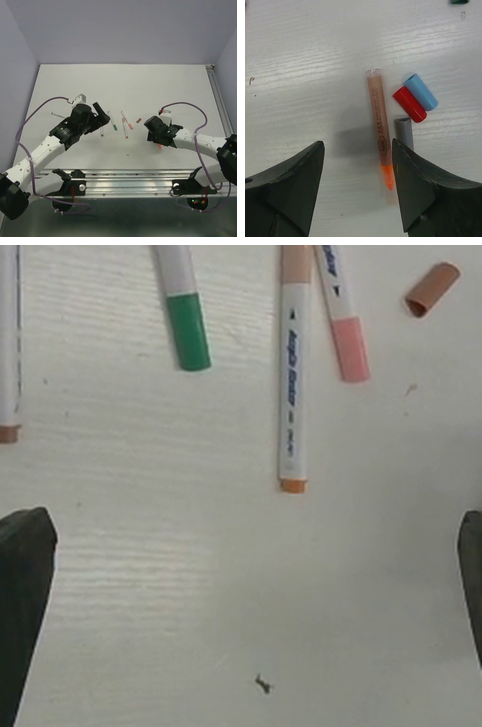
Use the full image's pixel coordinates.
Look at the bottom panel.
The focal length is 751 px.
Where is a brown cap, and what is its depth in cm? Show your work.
Location: (433, 290)
Edges: (409, 312), (452, 264)
Size in the image = √((452 − 409)² + (312 − 264)²) = 64 px
Actual size ≈ 3.3 cm
Depth = focal length × actual size / size in the image = 751 × 3.3 / 64 = 38.7 cm
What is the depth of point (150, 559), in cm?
30.5
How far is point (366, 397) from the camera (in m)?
0.359
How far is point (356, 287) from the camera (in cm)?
34.8
